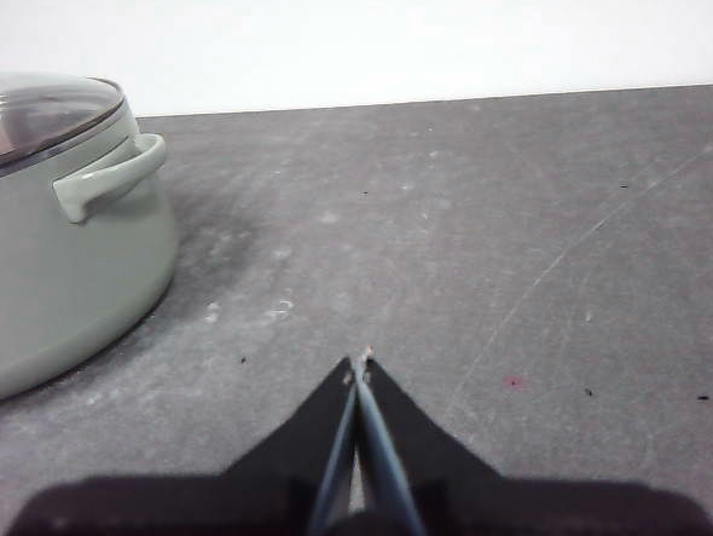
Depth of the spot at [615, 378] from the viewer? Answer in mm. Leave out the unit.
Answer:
284
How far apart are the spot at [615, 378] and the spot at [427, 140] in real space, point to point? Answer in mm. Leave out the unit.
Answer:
387
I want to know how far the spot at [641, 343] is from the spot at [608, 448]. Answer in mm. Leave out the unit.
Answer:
79
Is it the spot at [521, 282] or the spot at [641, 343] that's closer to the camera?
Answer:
spot at [641, 343]
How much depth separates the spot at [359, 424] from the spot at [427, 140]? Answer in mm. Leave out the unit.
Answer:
497
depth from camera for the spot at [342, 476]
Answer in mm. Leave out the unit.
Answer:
106
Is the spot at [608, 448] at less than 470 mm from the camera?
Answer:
yes
